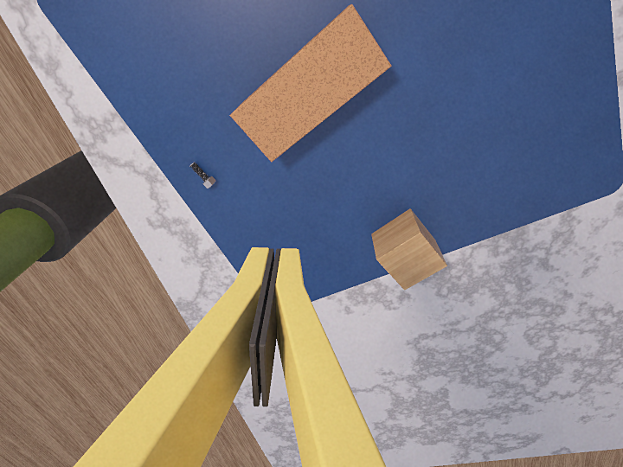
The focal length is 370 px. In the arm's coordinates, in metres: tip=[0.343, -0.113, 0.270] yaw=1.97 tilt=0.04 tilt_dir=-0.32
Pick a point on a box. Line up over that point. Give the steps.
Box: pixel (311, 85)
Spot straight below the gripper: (308, 110)
Gap right in the picture ≈ 0.002 m
Gap up in the picture ≈ 0.020 m
Picture right, in the arm's axes = (cos(yaw), sin(yaw)) = (cos(1.97), sin(1.97)) = (-0.389, 0.921)
Picture up, in the arm's axes = (-sin(yaw), cos(yaw)) = (-0.921, -0.389)
Move = gap right × picture right + gap up × picture up = 0.002 × (-0.389, 0.921) + 0.020 × (-0.921, -0.389) = (-0.019, -0.006) m
Target = tip + move = (0.343, -0.113) + (-0.019, -0.006) = (0.324, -0.119) m
Length of the move = √((-0.019)² + (-0.006)²) = 0.01992 m
Lined up already (within 0.02 m)? 0.01992 < 0.02, so yes
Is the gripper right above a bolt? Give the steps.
Bolt: pixel (203, 175)
Spot straight below the gripper: (308, 110)
Gap right in the picture ≈ -0.109 m
Gap up in the picture ≈ -0.079 m
Picture right, in the arm's axes = (cos(yaw), sin(yaw)) = (cos(1.97), sin(1.97)) = (-0.389, 0.921)
Picture up, in the arm's axes = (-sin(yaw), cos(yaw)) = (-0.921, -0.389)
Move = gap right × picture right + gap up × picture up = -0.109 × (-0.389, 0.921) + (-0.079) × (-0.921, -0.389) = (0.115, -0.070) m
Target = tip + move = (0.343, -0.113) + (0.115, -0.070) = (0.458, -0.183) m
Length of the move = √(0.115² + (-0.070)²) = 0.135 m
Lined up (within 0.02 m)? 0.135 ≥ 0.02, so no
